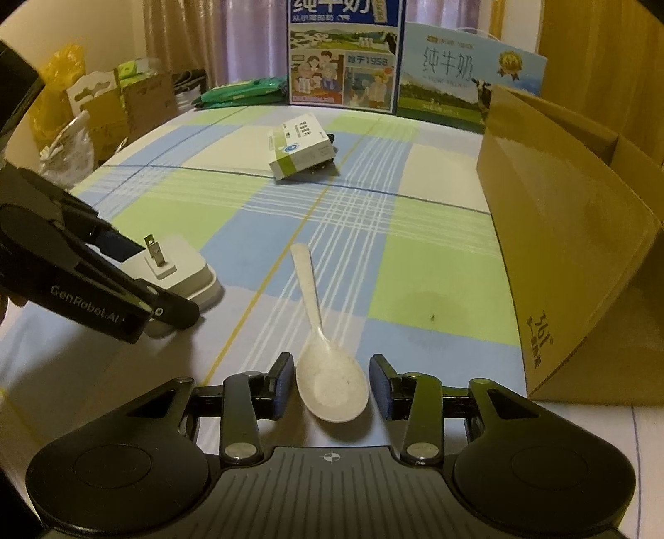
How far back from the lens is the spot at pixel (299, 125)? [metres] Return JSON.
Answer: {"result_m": 0.358}
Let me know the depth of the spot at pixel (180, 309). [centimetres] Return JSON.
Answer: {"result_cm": 16.7}
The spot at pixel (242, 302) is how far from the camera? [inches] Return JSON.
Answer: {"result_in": 8.1}
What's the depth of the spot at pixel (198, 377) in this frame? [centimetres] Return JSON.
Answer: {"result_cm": 16.4}
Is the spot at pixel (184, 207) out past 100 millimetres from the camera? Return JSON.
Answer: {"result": true}
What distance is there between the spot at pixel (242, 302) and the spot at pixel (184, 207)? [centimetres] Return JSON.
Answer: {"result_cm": 16.1}
